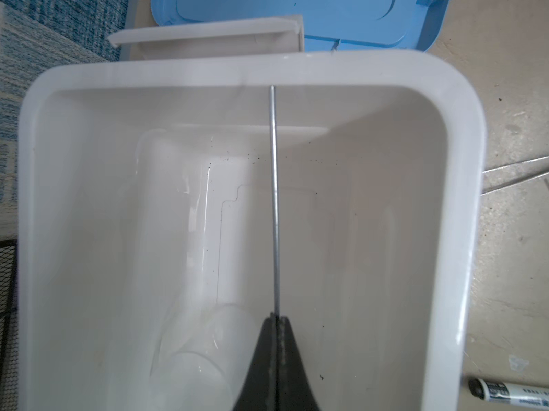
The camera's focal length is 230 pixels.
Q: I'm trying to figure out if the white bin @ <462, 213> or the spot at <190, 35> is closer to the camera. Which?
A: The white bin @ <462, 213>.
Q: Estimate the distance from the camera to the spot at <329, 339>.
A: 27.3 cm.
